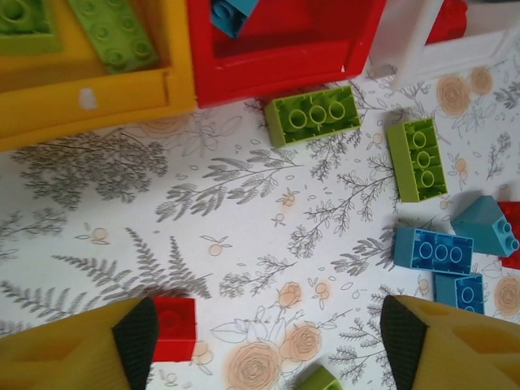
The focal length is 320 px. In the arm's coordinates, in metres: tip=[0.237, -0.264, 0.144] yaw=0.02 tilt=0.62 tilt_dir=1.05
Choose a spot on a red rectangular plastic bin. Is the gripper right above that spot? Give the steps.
Red rectangular plastic bin: pixel (284, 69)
Going straight down, the gripper lands at: (203, 259)
Offset right in the image ≈ 0.044 m
Offset up in the image ≈ 0.119 m
Image right, in the arm's axes = (cos(yaw), sin(yaw)) = (cos(0.02), sin(0.02)) = (1.000, 0.020)
Image up, in the arm's axes = (-sin(yaw), cos(yaw)) = (-0.020, 1.000)
Move = offset right × image right + offset up × image up = 0.044 × (1.000, 0.020) + 0.119 × (-0.020, 1.000) = (0.042, 0.120) m
Target = tip + move = (0.237, -0.264) + (0.042, 0.120) = (0.279, -0.144) m
Distance to move = √(0.042² + 0.120²) = 0.127 m
Lined up (within 0.02 m)? 0.127 ≥ 0.02, so no
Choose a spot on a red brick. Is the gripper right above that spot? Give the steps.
Red brick: pixel (175, 327)
Going straight down, the gripper lands at: (203, 259)
Offset right in the image ≈ -0.021 m
Offset up in the image ≈ -0.036 m
Image right, in the arm's axes = (cos(yaw), sin(yaw)) = (cos(0.02), sin(0.02)) = (1.000, 0.020)
Image up, in the arm's axes = (-sin(yaw), cos(yaw)) = (-0.020, 1.000)
Move = offset right × image right + offset up × image up = -0.021 × (1.000, 0.020) + (-0.036) × (-0.020, 1.000) = (-0.020, -0.036) m
Target = tip + move = (0.237, -0.264) + (-0.020, -0.036) = (0.217, -0.300) m
Distance to move = √((-0.020)² + (-0.036)²) = 0.041 m
Lined up (within 0.02 m)? 0.041 ≥ 0.02, so no
